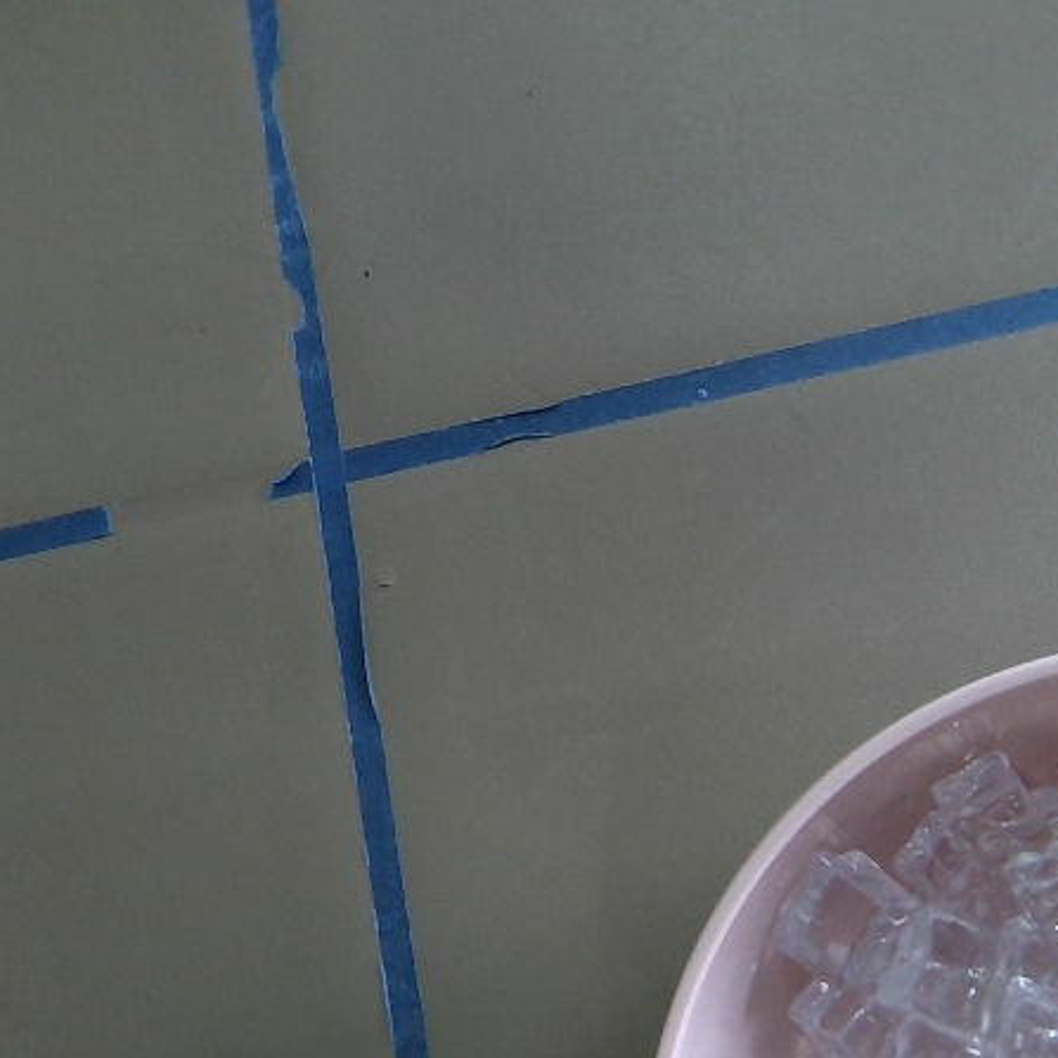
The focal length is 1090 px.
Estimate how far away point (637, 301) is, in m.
0.323
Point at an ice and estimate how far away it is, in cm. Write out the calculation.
Location: (846, 893)
Edges: (791, 958), (879, 869)
Size in the image = √((879 − 791)² + (958 − 869)²) = 125 px
Physical size ≈ 2.9 cm
Depth = focal length × physical size / size in the image = 1090 × 2.9 / 125 = 25.3 cm
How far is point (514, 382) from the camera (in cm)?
32.6
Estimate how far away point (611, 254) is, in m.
0.326
